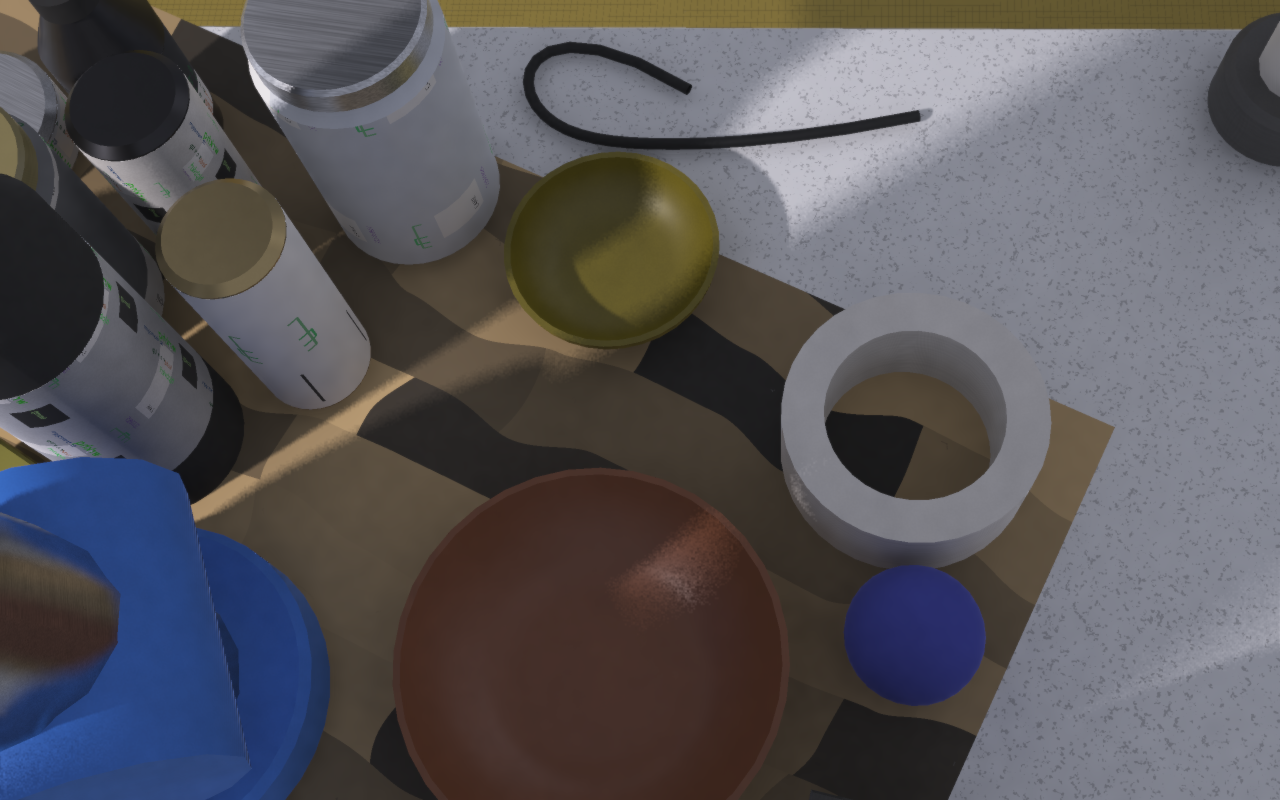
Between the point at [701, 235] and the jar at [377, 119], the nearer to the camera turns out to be the jar at [377, 119].
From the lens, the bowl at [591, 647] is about 61 cm away.
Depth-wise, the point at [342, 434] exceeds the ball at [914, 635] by 11 cm.
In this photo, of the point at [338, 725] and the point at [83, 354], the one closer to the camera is the point at [83, 354].
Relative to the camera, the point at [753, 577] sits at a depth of 59 cm.
